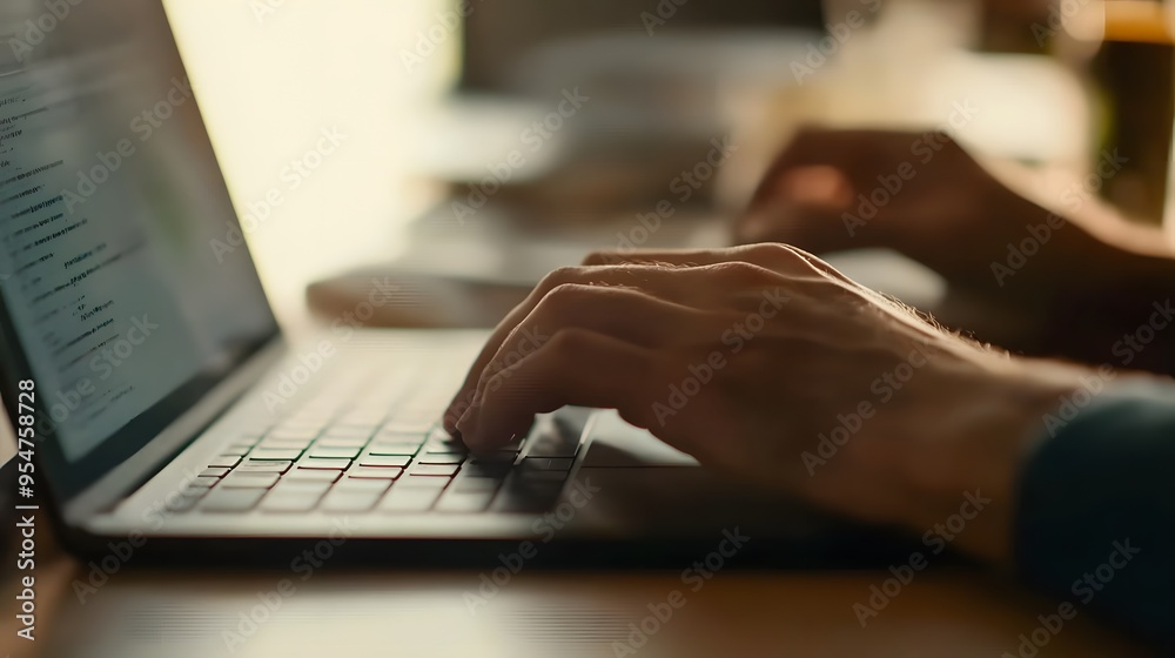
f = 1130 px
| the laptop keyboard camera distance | 35.9cm |
